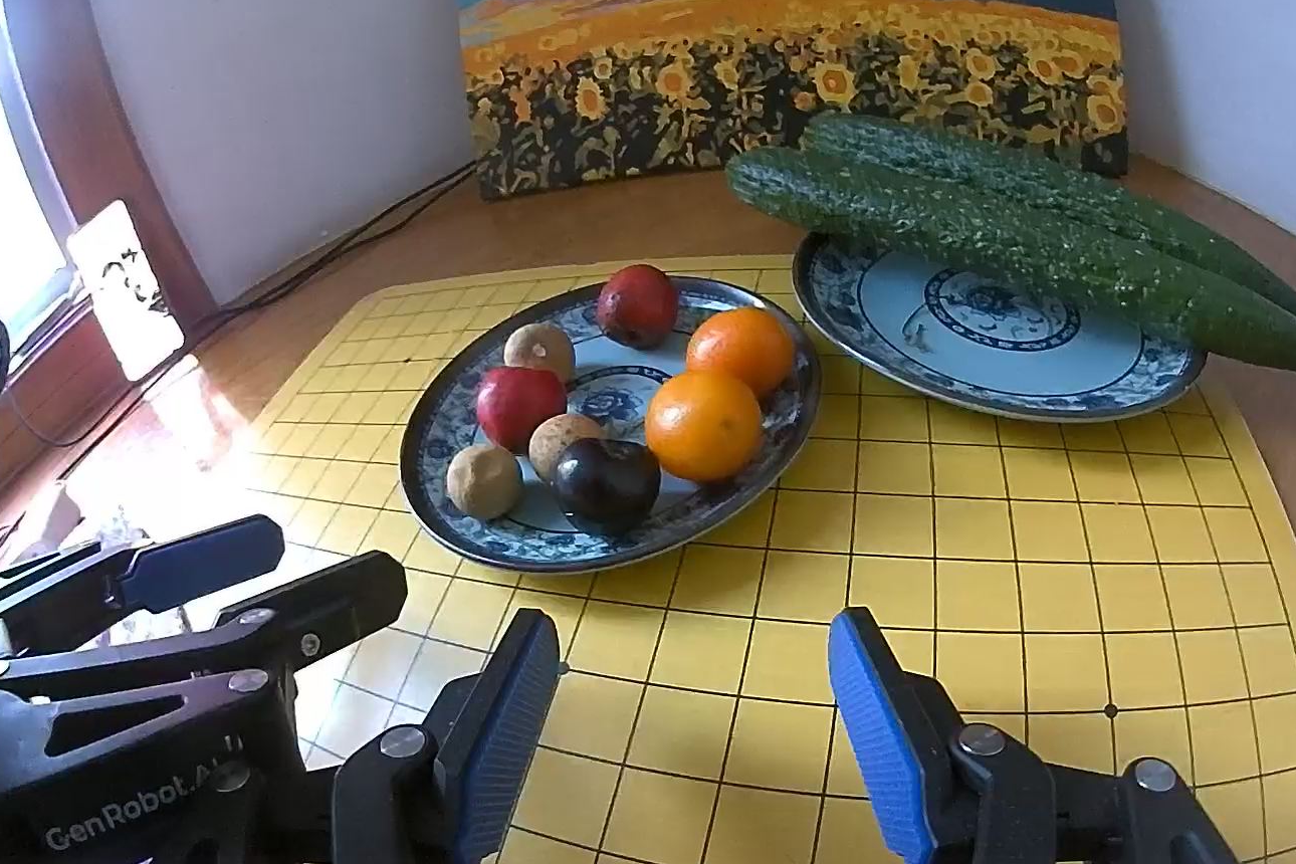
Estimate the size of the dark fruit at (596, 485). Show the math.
True size ≈ 2.8 cm
Edges: (553, 480), (658, 493)
Size in pixels = √((658 - 553)² + (493 - 480)²) = 106 px
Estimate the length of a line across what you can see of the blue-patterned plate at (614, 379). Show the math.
True size ≈ 14.3 cm
Edges: (406, 492), (816, 355)
Size in pixels = √((816 - 406)² + (492 - 355)²) = 432 px
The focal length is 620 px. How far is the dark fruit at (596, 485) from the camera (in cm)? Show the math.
Distance from the camera = focal length × true size / size in pixels = 620 × 2.8 / 106 = 16.4 cm
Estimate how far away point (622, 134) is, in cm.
39.3
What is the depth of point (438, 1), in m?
0.387
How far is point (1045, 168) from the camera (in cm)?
20.6
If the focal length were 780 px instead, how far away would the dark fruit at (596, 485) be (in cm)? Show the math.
Distance from the camera = focal length × true size / size in pixels = 780 × 2.8 / 106 = 20.6 cm
